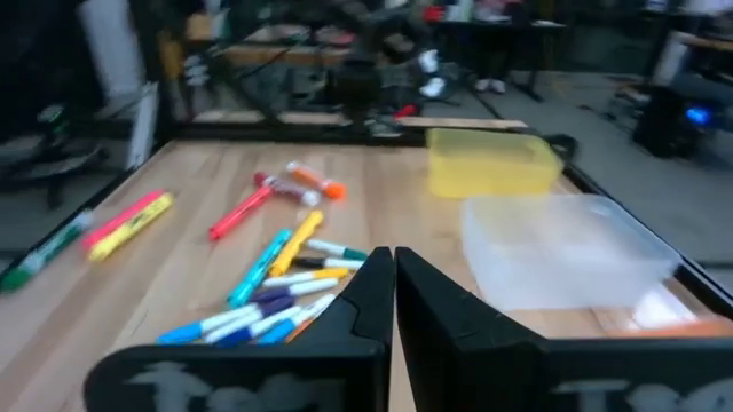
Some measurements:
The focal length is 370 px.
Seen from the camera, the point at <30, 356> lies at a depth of 30.7 cm.
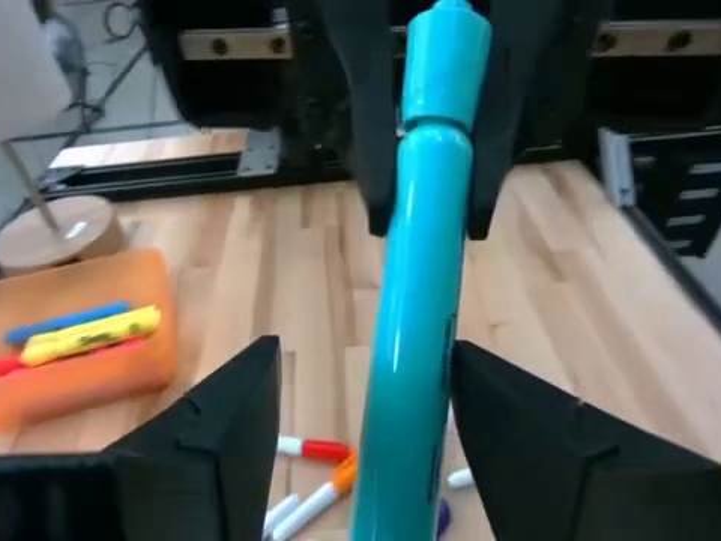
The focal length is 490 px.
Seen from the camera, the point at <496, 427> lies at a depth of 8.4 cm.
